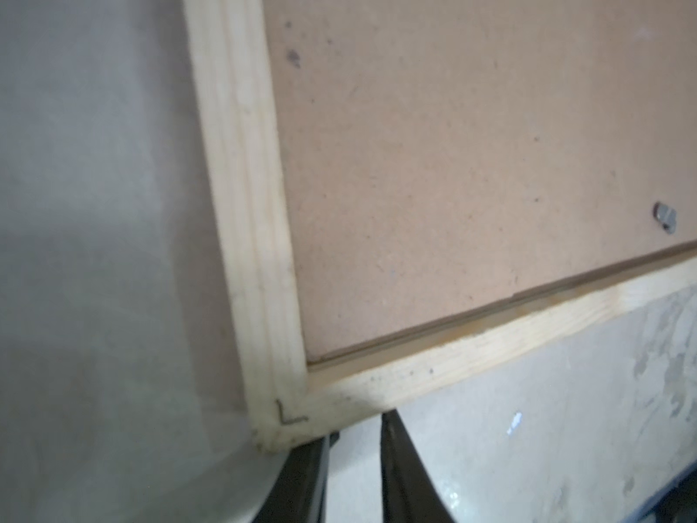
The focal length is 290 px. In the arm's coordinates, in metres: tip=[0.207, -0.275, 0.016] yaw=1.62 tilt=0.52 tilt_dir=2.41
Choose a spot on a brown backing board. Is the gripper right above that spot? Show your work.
Brown backing board: at (489, 131)
Spot straight below the gripper: (345, 410)
Gap right in the picture ≈ 0.052 m
Gap up in the picture ≈ 0.090 m
Picture right, in the arm's axes = (cos(yaw), sin(yaw)) = (cos(1.62), sin(1.62)) = (-0.049, 0.999)
Picture up, in the arm's axes = (-sin(yaw), cos(yaw)) = (-0.999, -0.049)
Move = gap right · picture right + gap up · picture up = 0.052 · (-0.049, 0.999) + 0.090 · (-0.999, -0.049) = (-0.092, 0.048) m
Target = tip + move = (0.207, -0.275) + (-0.092, 0.048) = (0.115, -0.227) m
Distance to move = √((-0.092)² + 0.048²) = 0.104 m
Lined up (within 0.02 m)? 0.104 ≥ 0.02, so no
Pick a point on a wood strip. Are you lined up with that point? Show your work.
Wood strip: at (225, 24)
Spot straight below the gripper: (345, 410)
Gap right in the picture ≈ -0.032 m
Gap up in the picture ≈ 0.099 m
Picture right, in the arm's axes = (cos(yaw), sin(yaw)) = (cos(1.62), sin(1.62)) = (-0.049, 0.999)
Picture up, in the arm's axes = (-sin(yaw), cos(yaw)) = (-0.999, -0.049)
Move = gap right · picture right + gap up · picture up = -0.032 · (-0.049, 0.999) + 0.099 · (-0.999, -0.049) = (-0.097, -0.037) m
Target = tip + move = (0.207, -0.275) + (-0.097, -0.037) = (0.110, -0.312) m
Distance to move = √((-0.097)² + (-0.037)²) = 0.104 m
Lined up (within 0.02 m)? 0.104 ≥ 0.02, so no
